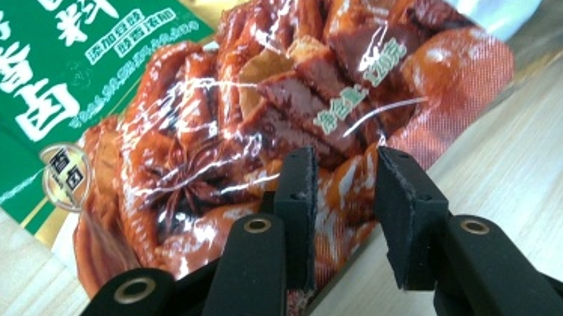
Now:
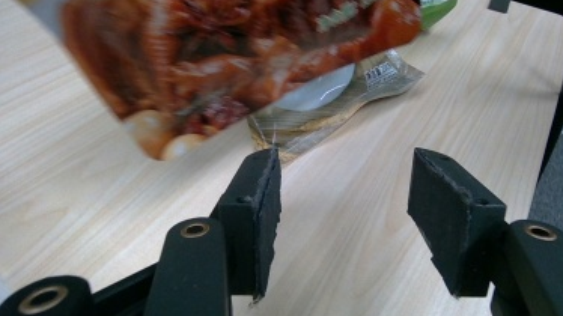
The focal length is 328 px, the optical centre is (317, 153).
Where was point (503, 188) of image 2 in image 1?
out of view
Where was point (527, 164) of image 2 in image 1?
out of view
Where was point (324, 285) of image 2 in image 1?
out of view
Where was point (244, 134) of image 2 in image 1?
hidden
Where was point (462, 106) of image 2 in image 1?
out of view
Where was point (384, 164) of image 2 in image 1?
out of view
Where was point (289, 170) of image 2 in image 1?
hidden
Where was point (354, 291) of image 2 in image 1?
out of view
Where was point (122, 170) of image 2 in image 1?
hidden
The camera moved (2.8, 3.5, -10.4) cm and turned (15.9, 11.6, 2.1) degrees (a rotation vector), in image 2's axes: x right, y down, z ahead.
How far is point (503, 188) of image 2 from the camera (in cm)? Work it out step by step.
Match in image 1: out of view, so can't triangulate
Estimated depth ≈ 21.8 cm
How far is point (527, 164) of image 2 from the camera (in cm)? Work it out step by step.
Match in image 1: out of view, so can't triangulate
Estimated depth ≈ 23.1 cm
